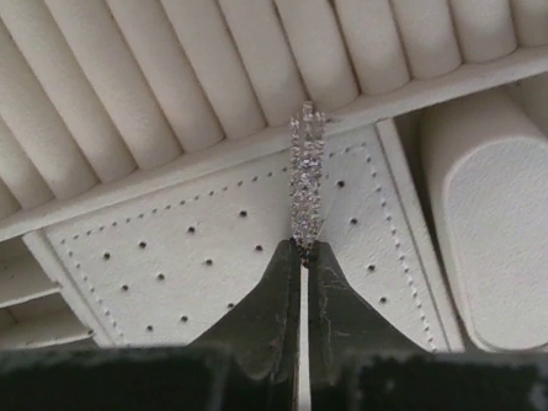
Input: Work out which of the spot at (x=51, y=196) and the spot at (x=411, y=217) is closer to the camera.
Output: the spot at (x=411, y=217)
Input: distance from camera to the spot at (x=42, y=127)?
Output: 5.9 in
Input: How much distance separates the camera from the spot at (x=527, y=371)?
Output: 1.3 in
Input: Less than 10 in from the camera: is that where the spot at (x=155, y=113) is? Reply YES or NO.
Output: YES
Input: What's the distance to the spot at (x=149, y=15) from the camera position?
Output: 5.2 in
